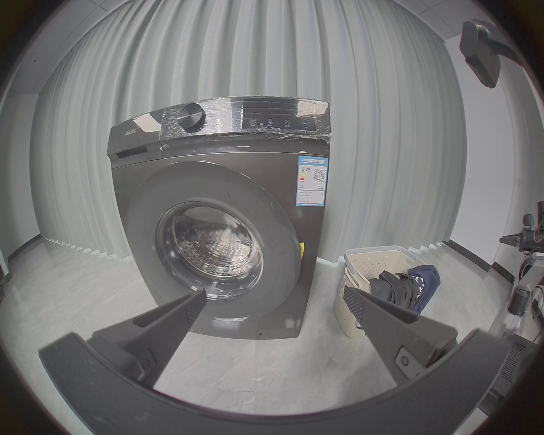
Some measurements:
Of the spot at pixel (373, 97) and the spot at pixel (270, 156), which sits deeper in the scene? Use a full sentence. Looking at the spot at pixel (373, 97) and the spot at pixel (270, 156), the one further back is the spot at pixel (373, 97).
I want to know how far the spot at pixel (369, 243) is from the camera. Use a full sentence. In this image, the depth of the spot at pixel (369, 243) is roughly 1.040 meters.
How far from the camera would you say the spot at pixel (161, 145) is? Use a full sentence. Seen from the camera, the spot at pixel (161, 145) lies at a depth of 0.259 meters.
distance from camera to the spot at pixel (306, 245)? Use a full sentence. The spot at pixel (306, 245) sits 0.358 meters from the camera.
